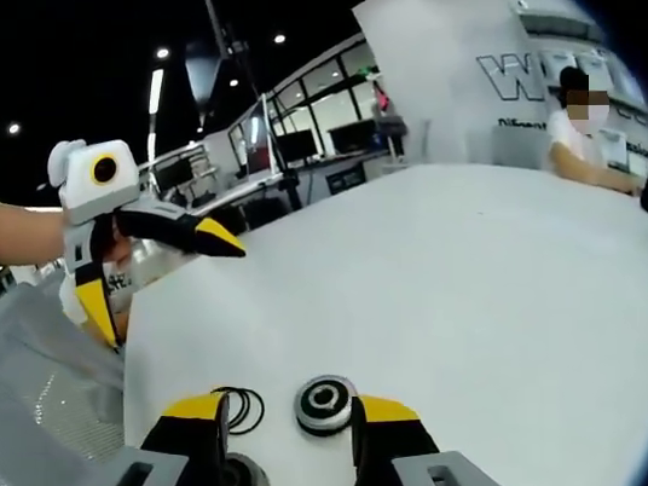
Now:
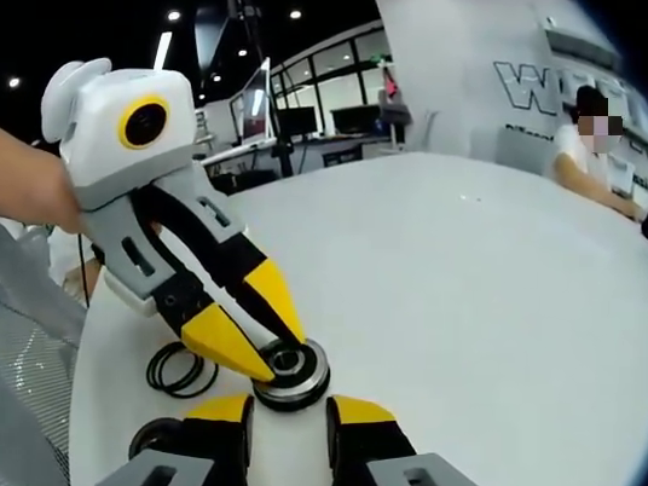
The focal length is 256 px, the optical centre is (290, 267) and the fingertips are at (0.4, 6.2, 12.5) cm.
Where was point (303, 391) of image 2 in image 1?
[338, 420]
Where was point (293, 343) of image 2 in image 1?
[328, 382]
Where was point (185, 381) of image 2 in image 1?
[237, 418]
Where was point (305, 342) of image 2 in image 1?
[338, 379]
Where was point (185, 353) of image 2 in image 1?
[232, 393]
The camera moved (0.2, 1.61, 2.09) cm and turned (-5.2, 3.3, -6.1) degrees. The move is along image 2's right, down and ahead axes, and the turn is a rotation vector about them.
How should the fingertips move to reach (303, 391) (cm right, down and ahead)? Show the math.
Match in image 1: (338, 420)
Lens distortion: too large to triangulate
Estimated depth ≈ 11.2 cm
Right of the camera ≈ 0.6 cm
Down from the camera ≈ 5.9 cm
Offset = (right, down, depth) - fingertips = (0.6, 5.9, 11.2) - (0.4, 6.2, 12.5) = (0.2, -0.3, -1.3) cm
Is that point where the fingertips would close? yes
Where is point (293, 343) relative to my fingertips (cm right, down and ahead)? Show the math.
Match in image 1: (328, 382)
Lens distortion: too large to triangulate
Estimated depth ≈ 13.1 cm
Right of the camera = (x - centre x) × depth / focal length = (293 - 290) × 13.1 / 256 = 0.2 cm
Down from the camera = (y - centre y) × depth / focal length = (343 - 267) × 13.1 / 256 = 3.9 cm
Offset = (right, down, depth) - fingertips = (0.2, 3.9, 13.1) - (0.4, 6.2, 12.5) = (-0.2, -2.3, 0.6) cm
Is that point where the fingertips would close? no
